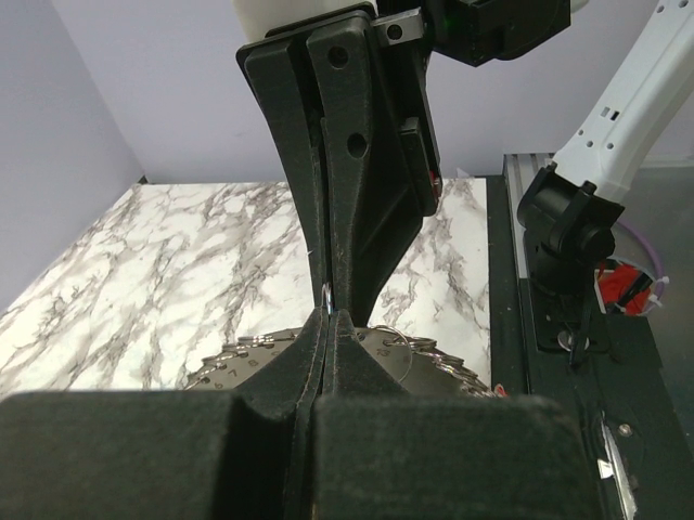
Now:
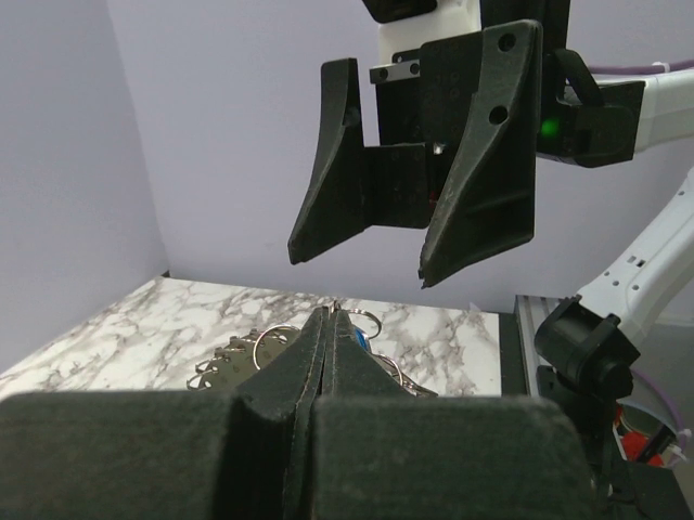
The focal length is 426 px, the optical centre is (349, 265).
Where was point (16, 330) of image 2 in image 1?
[7, 265]
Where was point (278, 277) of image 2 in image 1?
[256, 166]
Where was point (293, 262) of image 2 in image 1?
moved
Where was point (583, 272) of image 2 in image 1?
[576, 121]
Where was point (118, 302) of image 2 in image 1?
[101, 219]
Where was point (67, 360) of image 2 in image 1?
[66, 285]
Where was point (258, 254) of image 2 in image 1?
[231, 145]
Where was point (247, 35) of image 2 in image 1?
out of view
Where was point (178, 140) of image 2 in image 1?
[110, 25]
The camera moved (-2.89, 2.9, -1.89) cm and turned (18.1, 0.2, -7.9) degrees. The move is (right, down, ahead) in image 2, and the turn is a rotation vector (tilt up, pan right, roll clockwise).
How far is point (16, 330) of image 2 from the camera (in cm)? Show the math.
Same point in image 1: (7, 265)
Lens distortion: small
Corrected for the turn = (7, 265) rotated by (-18.1, -0.2, 7.9) degrees = (-13, 353)
Disparity in x = -13 - 16 = -29 px
Pixels from centre = -13 - 349 = -362 px
Depth = (focal length × move right - pixels from centre × move ahead) / disparity = (426 × (-2.89) - (-362) × (-1.89)) / (-29) = (-1231.14 - 684.18) / (-29) = -1915.32 / (-29) = 66.0 cm
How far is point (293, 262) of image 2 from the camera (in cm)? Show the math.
Same point in image 1: it moved, so can't triangulate
Estimated depth ≈ 21.7 cm
